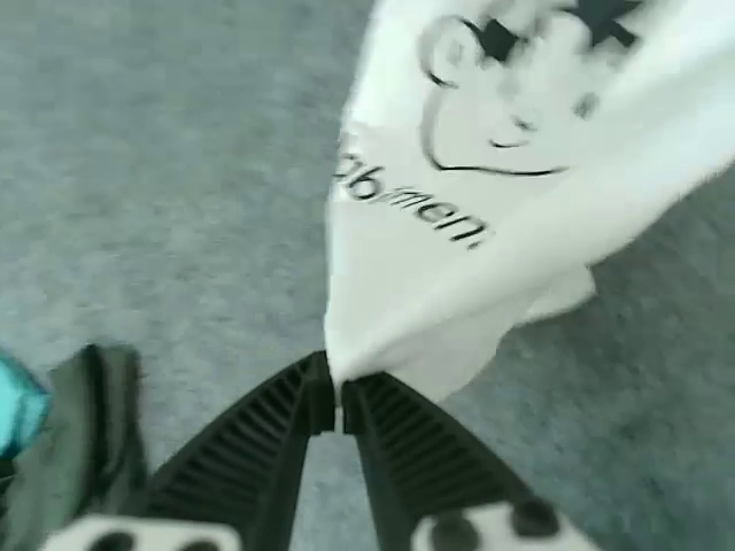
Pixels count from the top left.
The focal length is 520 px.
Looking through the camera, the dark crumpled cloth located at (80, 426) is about 10 inches away.
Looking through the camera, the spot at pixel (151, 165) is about 11 inches away.
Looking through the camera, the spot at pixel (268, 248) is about 11 inches away.
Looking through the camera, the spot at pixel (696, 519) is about 9 inches away.
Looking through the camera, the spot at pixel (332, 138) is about 11 inches away.
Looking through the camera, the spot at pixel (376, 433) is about 4 inches away.
